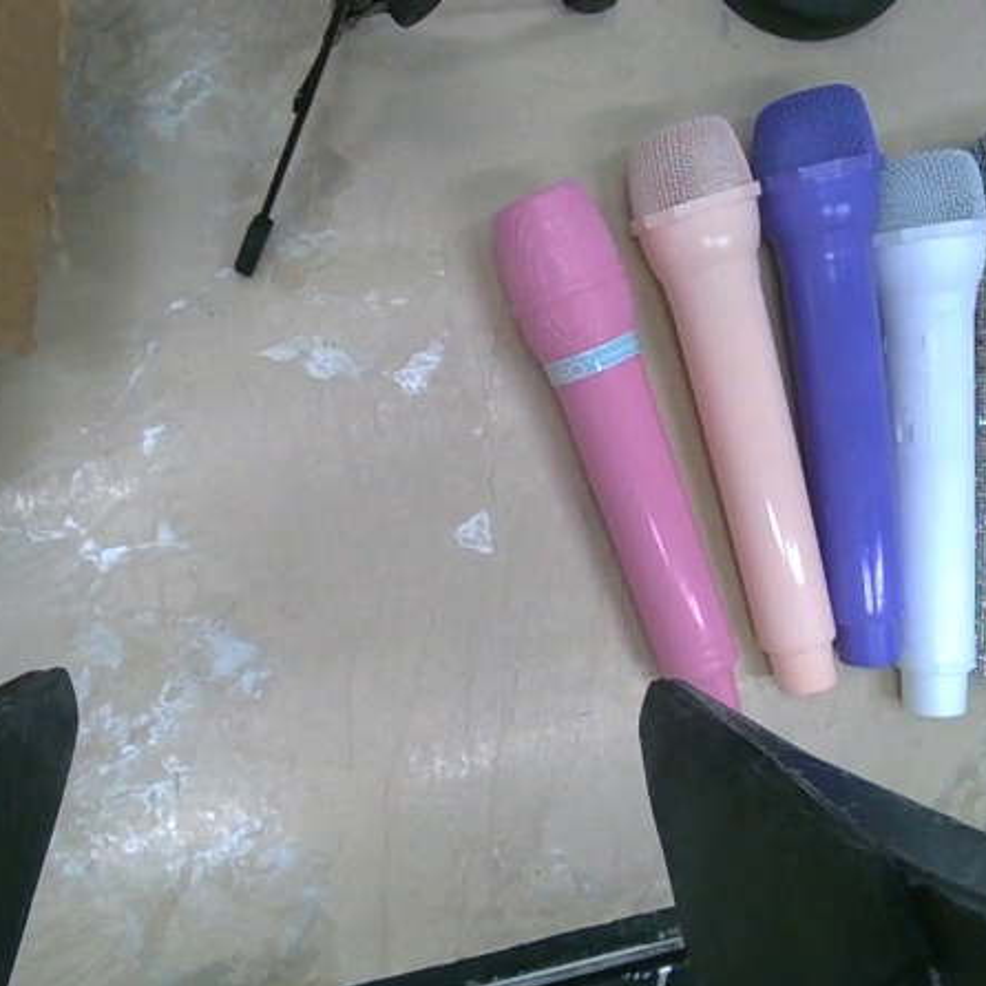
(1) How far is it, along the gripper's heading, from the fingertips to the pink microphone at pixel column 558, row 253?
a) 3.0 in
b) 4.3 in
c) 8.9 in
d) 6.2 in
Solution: c) 8.9 in
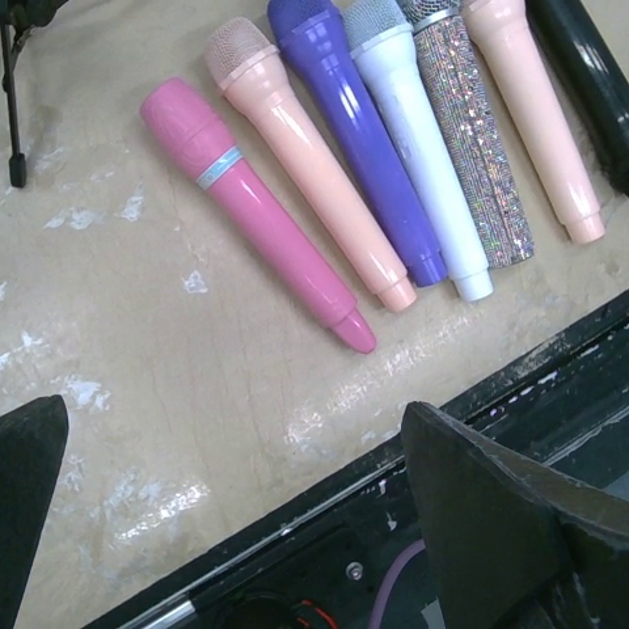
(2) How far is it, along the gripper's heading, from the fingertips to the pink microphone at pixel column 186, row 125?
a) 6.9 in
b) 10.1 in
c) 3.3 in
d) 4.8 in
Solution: b) 10.1 in
